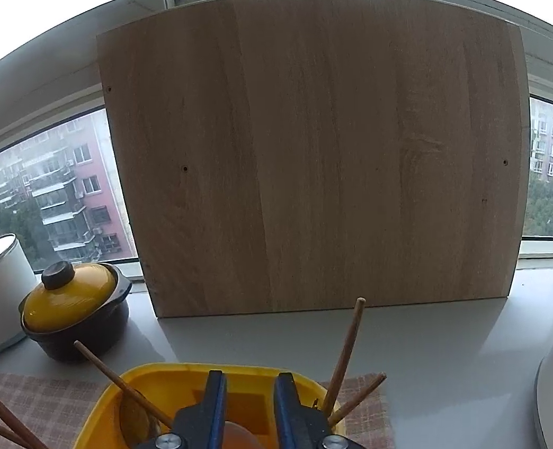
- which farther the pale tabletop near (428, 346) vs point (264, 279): Point (264, 279).
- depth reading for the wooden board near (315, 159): 370 millimetres.
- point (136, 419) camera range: 166 millimetres.
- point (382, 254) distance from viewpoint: 404 millimetres.
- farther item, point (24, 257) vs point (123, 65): Point (24, 257).
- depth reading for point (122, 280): 401 millimetres.
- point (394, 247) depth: 400 millimetres.
